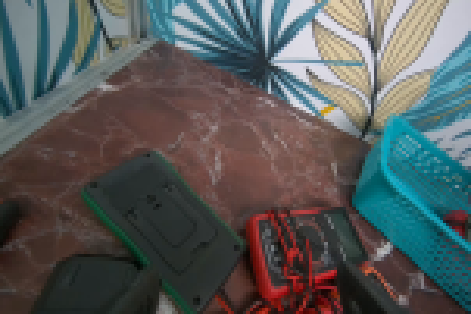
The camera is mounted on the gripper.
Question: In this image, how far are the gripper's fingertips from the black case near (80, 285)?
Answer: My estimate: 14.6 centimetres.

